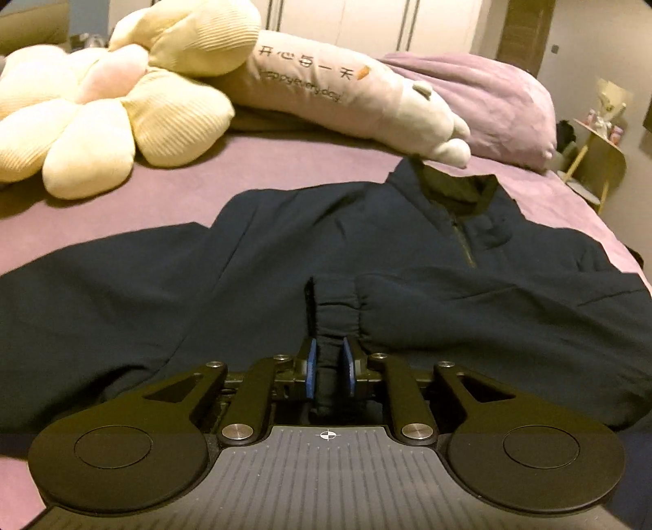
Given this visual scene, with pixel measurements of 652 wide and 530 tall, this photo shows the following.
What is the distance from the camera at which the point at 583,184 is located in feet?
5.050

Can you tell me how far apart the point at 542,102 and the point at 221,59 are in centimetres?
72.0

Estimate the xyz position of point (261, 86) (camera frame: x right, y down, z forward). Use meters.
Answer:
(-0.102, -0.284, 0.408)

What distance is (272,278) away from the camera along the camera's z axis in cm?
19.4

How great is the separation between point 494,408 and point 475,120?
0.648 metres

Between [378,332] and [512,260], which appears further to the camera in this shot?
[512,260]

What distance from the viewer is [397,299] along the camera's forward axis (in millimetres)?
165

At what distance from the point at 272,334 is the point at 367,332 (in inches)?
2.04

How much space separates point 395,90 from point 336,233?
33.8 centimetres

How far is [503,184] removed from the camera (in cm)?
47.5

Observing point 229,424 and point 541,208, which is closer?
point 229,424

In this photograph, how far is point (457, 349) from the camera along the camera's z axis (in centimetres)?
15.6

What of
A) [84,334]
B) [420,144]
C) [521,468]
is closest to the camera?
[521,468]

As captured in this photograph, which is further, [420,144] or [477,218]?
[420,144]

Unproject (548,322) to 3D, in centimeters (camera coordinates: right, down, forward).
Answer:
(16.3, 3.9, 18.0)

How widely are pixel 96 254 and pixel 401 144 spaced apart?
459mm

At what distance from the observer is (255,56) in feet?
1.256

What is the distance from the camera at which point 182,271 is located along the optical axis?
184mm

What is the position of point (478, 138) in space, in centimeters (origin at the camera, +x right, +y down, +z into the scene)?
(32.2, -27.8, 55.1)

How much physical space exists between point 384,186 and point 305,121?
271 mm

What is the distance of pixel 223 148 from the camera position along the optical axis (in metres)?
0.420

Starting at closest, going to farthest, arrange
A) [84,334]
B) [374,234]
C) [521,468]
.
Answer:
[521,468] < [84,334] < [374,234]

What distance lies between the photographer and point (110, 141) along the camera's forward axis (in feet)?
0.973
